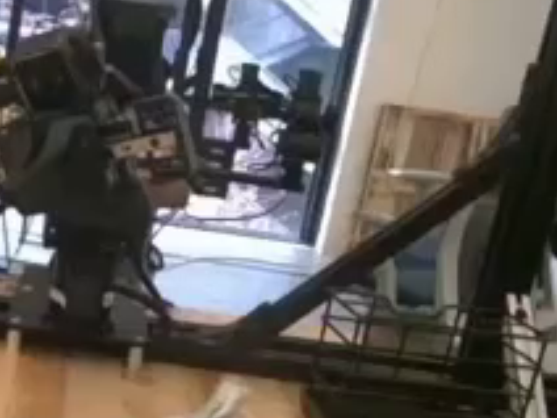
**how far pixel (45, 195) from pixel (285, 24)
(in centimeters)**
422.8 cm.

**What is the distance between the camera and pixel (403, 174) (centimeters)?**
464.8 cm.

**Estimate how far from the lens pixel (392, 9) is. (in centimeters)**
468.6 cm.

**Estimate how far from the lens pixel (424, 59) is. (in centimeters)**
475.3 cm.

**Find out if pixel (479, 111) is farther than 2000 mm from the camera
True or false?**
True.

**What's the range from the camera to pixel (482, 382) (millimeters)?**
772 mm.

